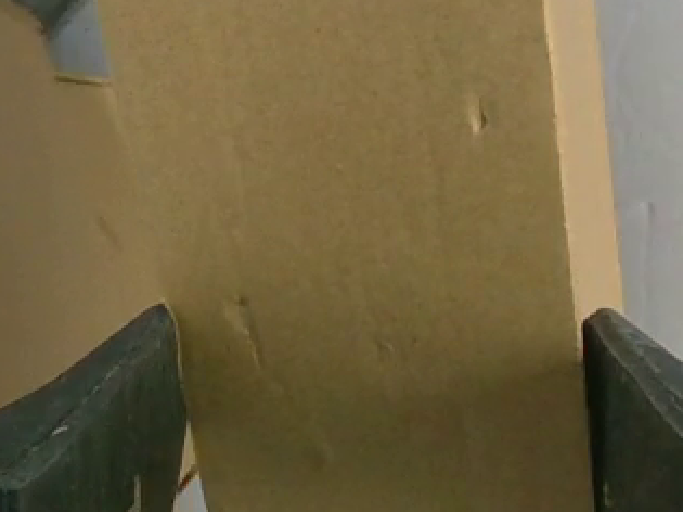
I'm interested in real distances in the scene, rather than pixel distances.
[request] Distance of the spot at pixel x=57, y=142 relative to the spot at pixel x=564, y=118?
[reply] 32.4 centimetres
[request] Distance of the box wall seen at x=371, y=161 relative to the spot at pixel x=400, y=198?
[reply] 0.6 centimetres
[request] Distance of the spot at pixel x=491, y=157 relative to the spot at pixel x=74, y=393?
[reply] 5.6 centimetres
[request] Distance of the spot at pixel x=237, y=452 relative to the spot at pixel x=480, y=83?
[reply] 6.4 centimetres
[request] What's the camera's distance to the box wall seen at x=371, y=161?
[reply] 11.9 centimetres
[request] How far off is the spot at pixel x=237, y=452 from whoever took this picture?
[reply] 13.8 centimetres
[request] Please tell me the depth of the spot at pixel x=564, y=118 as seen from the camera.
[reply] 11.6 centimetres
